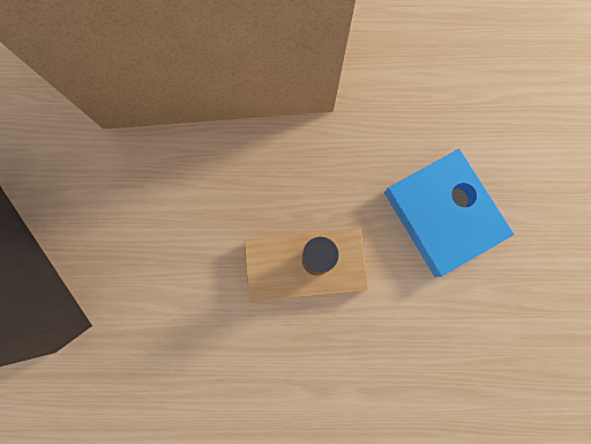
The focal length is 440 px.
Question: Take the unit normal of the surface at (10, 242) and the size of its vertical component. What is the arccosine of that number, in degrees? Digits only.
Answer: 90

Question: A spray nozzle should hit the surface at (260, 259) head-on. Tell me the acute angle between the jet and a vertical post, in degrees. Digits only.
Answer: 0

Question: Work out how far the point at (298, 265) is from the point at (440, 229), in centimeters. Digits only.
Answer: 10

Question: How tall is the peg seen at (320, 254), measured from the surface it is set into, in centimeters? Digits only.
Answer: 4

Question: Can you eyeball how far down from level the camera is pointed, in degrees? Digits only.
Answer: 81

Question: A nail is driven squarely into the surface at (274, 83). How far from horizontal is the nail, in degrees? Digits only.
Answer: 0

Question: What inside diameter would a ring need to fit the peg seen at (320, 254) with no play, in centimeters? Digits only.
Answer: 2

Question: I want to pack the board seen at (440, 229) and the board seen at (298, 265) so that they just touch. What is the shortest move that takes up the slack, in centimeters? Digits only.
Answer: 3

